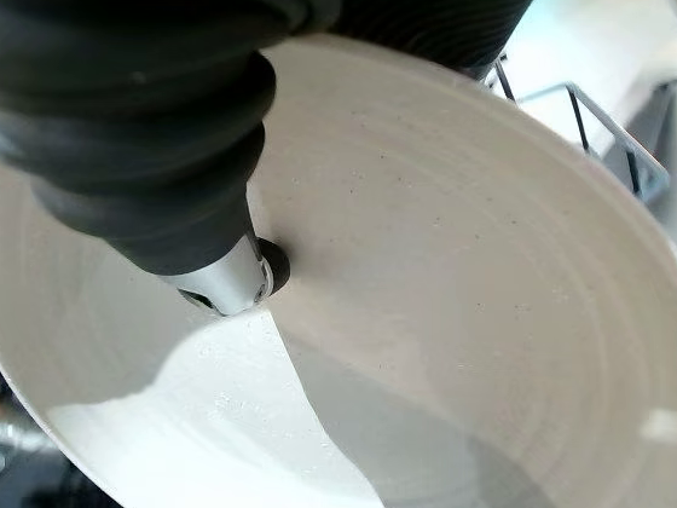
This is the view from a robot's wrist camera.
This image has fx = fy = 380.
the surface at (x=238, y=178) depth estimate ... 0.070 meters
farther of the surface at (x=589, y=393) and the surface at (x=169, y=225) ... the surface at (x=589, y=393)
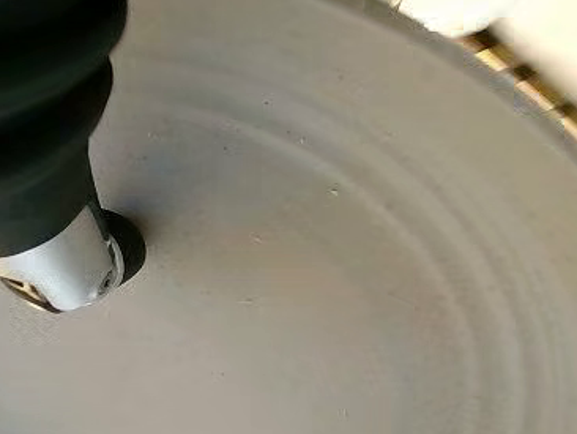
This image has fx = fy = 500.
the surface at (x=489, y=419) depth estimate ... 0.132 meters
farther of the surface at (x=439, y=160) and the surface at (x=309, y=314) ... the surface at (x=309, y=314)
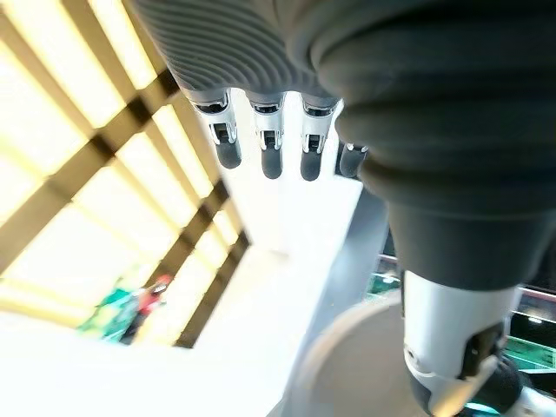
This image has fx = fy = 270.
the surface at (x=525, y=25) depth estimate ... 0.042 meters
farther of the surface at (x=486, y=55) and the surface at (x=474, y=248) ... the surface at (x=474, y=248)
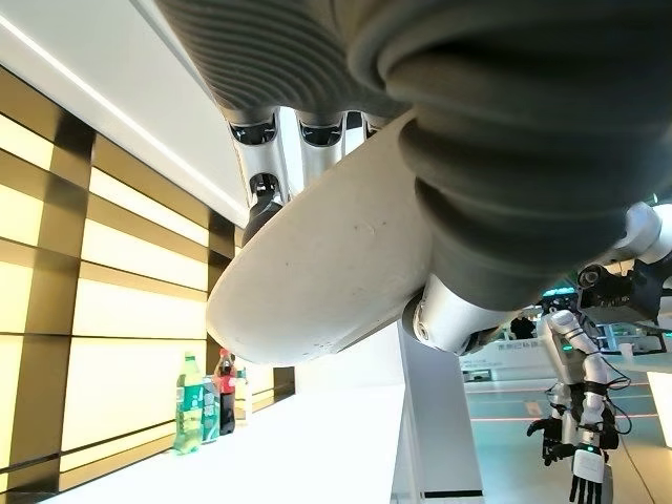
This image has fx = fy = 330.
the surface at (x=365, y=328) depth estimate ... 0.143 meters
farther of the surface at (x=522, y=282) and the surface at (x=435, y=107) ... the surface at (x=522, y=282)
